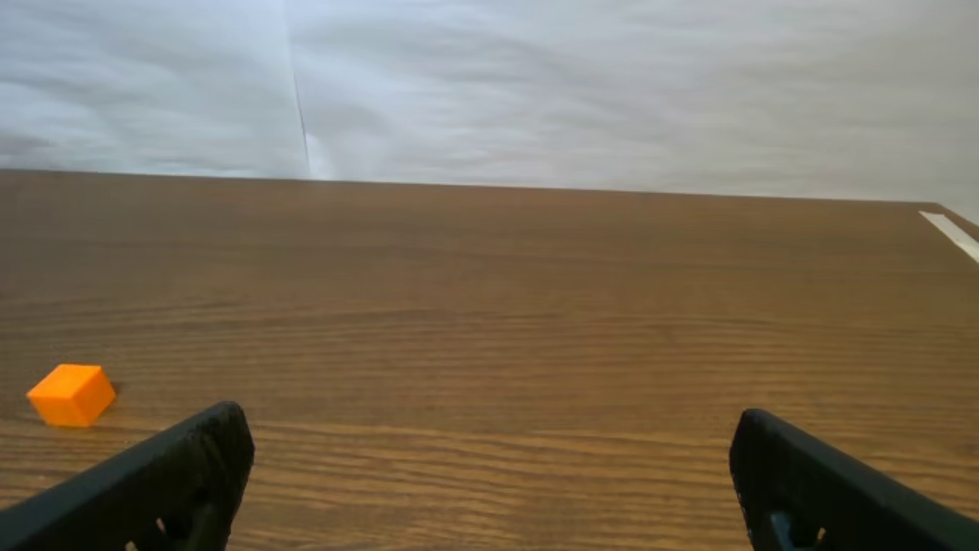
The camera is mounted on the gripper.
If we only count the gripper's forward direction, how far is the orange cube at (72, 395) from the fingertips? Looks like 14.8 centimetres.
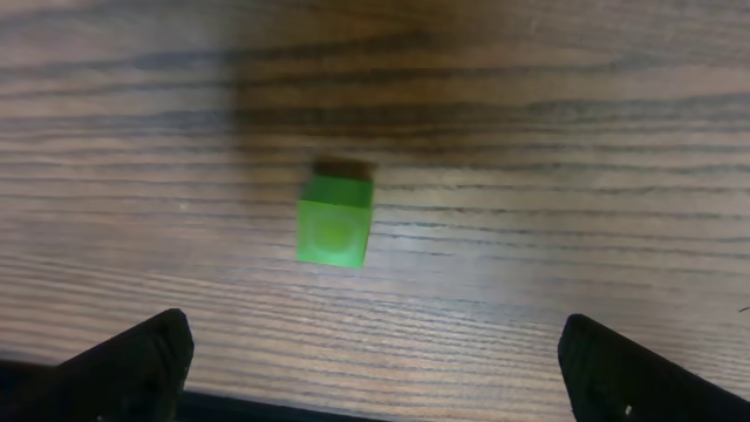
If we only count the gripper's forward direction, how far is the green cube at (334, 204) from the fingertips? Looks like 4.5 centimetres.
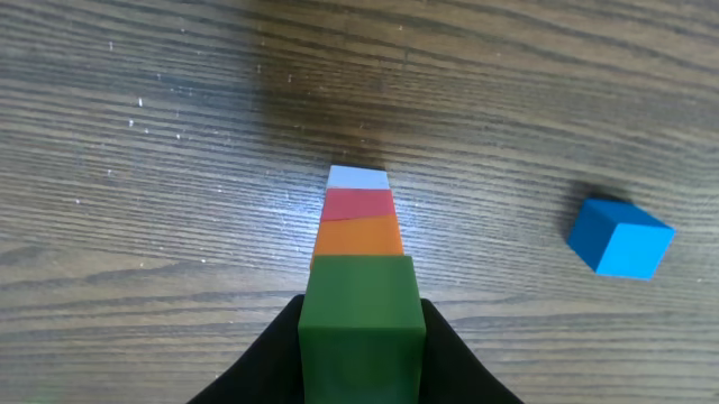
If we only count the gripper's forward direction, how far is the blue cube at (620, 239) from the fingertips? Looks like 5.9 centimetres.
